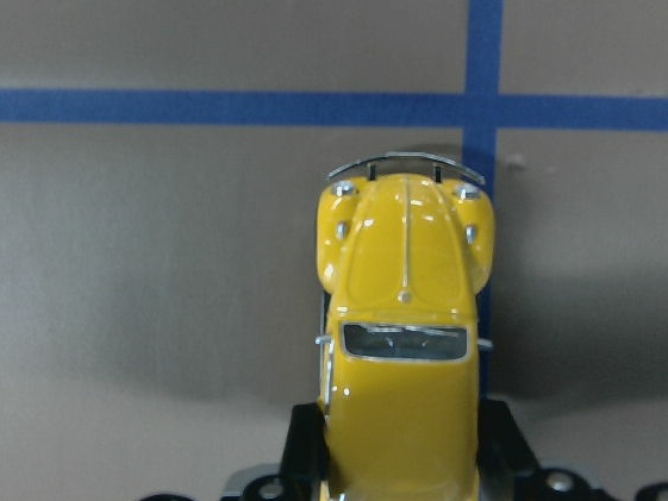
For this image, determine the depth of point (403, 205). Give it in centimeters. Tell me briefly. -> Maybe 13.9 cm.
Measure the straight-line distance from point (332, 0) to point (19, 55). Give it in centimeters. Tell me briefly. -> About 9.4 cm apart.
Looking at this photo, what's the depth of point (217, 163) (centimeters)? Tell me briefly. -> 16.6 cm or so.
So is point (74, 343) further from the camera than 13 cm, would you say? -> Yes
How far back from the lens is point (332, 200) (centimeters)? Tell me briefly. -> It's about 14.5 cm away.
